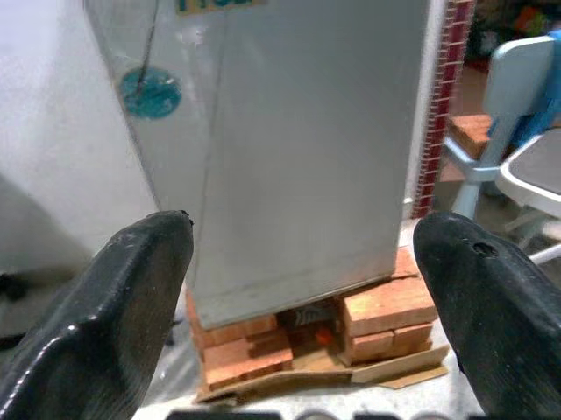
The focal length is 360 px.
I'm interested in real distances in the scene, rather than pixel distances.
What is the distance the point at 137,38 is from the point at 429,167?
936 millimetres

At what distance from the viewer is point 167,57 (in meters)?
0.422

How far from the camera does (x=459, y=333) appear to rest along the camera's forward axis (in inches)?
3.09

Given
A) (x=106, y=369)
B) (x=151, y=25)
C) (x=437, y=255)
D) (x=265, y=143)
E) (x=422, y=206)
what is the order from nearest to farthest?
(x=106, y=369) < (x=437, y=255) < (x=151, y=25) < (x=265, y=143) < (x=422, y=206)

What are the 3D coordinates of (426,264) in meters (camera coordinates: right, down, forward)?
(0.039, 0.015, 0.096)

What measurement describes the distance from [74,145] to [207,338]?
62.1 centimetres

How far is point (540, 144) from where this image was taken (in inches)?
34.00

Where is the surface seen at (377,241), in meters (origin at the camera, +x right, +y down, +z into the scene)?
(0.195, 0.068, 0.733)

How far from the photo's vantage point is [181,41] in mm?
417

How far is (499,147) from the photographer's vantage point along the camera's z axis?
943 mm

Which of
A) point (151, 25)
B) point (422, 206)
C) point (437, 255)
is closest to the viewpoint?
point (437, 255)

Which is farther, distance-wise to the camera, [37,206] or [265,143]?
[37,206]

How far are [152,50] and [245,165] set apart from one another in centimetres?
19.4

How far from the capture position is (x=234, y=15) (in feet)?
1.370

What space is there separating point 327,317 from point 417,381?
259 millimetres

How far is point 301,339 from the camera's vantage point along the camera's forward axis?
3.028 ft

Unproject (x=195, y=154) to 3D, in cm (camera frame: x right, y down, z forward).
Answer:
(-12.3, -7.7, 49.9)

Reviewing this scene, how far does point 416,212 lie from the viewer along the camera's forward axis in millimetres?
1189

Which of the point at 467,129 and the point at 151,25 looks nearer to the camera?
the point at 151,25

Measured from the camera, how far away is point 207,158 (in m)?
0.508

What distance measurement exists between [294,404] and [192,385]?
0.271 m

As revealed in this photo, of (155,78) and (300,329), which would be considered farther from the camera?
(300,329)

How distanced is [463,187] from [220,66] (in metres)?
0.842
